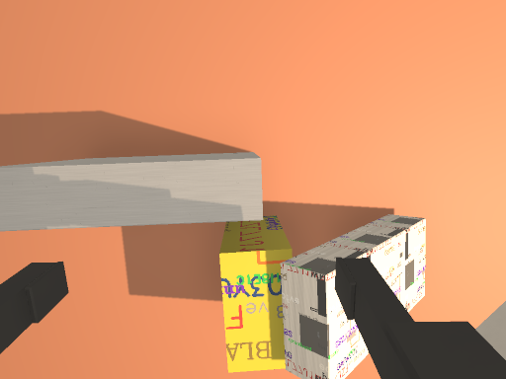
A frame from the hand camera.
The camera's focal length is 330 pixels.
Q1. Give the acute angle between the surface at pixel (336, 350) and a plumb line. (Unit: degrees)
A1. 46

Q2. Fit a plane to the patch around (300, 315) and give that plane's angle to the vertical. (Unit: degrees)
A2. 44

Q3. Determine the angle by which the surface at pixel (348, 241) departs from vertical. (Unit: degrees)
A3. 0

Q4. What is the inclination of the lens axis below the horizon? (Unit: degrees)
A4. 82

